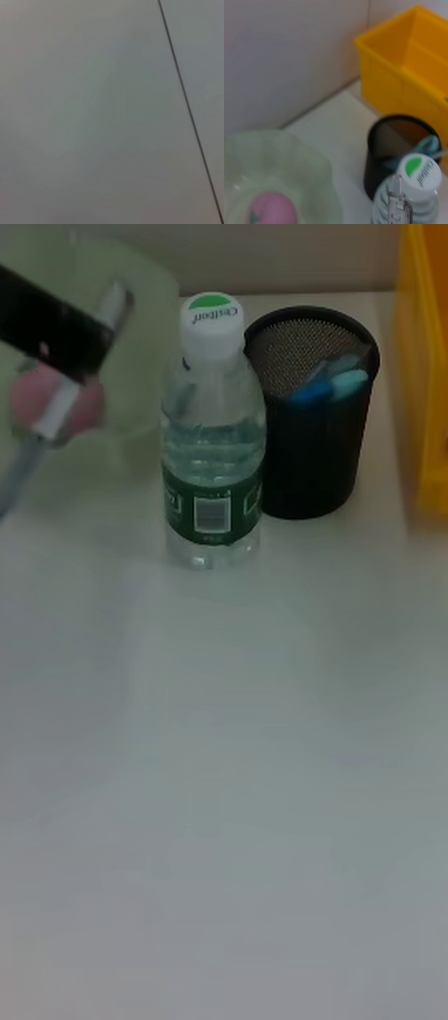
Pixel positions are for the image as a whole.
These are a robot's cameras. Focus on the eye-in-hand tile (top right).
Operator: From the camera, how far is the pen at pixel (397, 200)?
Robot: 22.8 cm
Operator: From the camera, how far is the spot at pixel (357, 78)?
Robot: 53.3 cm
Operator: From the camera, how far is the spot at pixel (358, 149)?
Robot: 43.8 cm
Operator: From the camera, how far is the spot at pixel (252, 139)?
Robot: 38.9 cm
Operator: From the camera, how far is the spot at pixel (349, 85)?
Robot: 52.3 cm
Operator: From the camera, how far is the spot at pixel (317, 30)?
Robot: 39.9 cm
